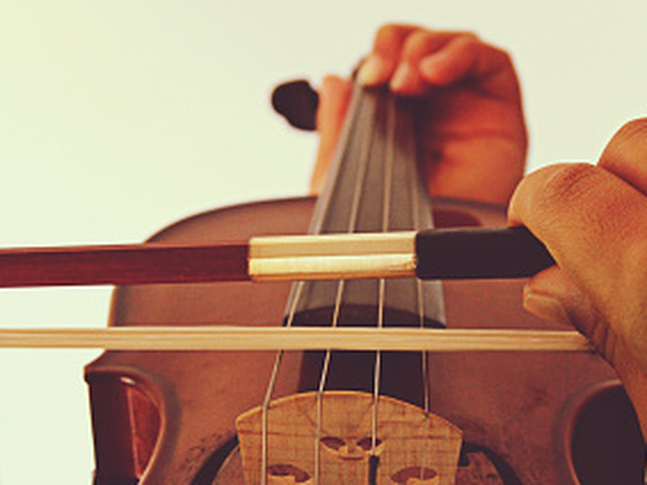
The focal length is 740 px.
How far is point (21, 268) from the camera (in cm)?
14.3
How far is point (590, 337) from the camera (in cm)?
13.9
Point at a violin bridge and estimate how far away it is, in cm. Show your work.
Pixel: (350, 463)
Opposite edges: (241, 451), (456, 472)
Apparent size = √((456 - 241)² + (472 - 451)²) = 216 px
True size ≈ 4.0 cm
Distance from the camera = focal length · true size / apparent size = 740 · 4.0 / 216 = 13.7 cm
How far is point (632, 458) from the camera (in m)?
0.204
